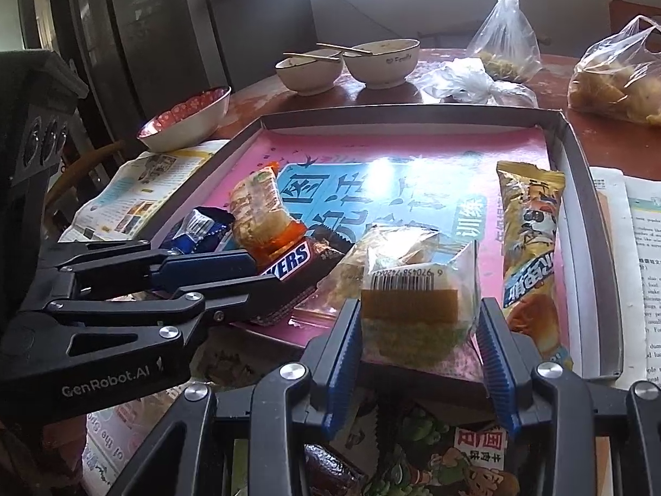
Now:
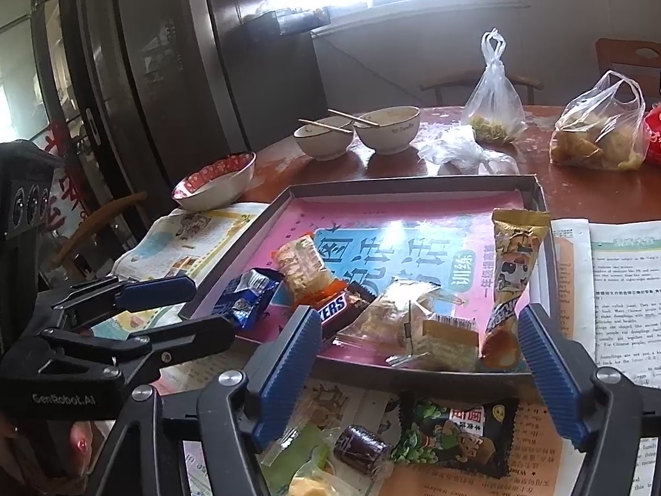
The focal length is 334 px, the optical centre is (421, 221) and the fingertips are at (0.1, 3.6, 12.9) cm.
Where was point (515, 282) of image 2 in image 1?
[548, 232]
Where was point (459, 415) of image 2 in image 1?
[470, 441]
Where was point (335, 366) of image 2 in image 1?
[284, 349]
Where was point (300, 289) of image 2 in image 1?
[245, 239]
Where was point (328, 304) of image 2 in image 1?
[284, 256]
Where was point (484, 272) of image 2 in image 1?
[498, 223]
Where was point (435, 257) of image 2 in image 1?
[433, 200]
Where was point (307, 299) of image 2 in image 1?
[255, 252]
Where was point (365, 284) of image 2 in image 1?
[339, 230]
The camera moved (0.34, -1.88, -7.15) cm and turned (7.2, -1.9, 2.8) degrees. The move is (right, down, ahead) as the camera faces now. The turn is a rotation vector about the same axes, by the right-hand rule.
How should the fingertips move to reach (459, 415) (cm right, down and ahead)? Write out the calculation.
In image 1: (470, 441)
Lens distortion: large, but it mostly cancels out here
Without the rotation = (470, 441) rotated by (-7.2, 1.9, -2.8) degrees = (500, 505)
Shift in y = 505 - 415 = 90 px
Pixels from centre = 505 - 221 = 284 px
Depth = (focal length * move down - pixels from centre * move ahead) / shift = (334 * (-1.88) - 284 * (-7.15)) / 90 = (-627.92 - (-2030.6)) / 90 = 1402.68 / 90 = 15.6 cm
Right of the camera ~ 2.0 cm
Down from the camera ~ 10.4 cm
Offset = (right, down, depth) - fingertips = (2.0, 10.4, 15.6) - (0.1, 3.6, 12.9) = (1.9, 6.8, 2.7) cm
If I closed now, would that point be between the fingertips? no
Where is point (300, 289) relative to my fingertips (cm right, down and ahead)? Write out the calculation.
In image 1: (245, 239)
Lens distortion: too large to triangulate
Estimated depth ~ 25.1 cm
Right of the camera ~ -9.7 cm
Down from the camera ~ 5.4 cm
Offset = (right, down, depth) - fingertips = (-9.7, 5.4, 25.1) - (0.1, 3.6, 12.9) = (-9.8, 1.8, 12.2) cm
If I closed now, would that point be between the fingertips? no
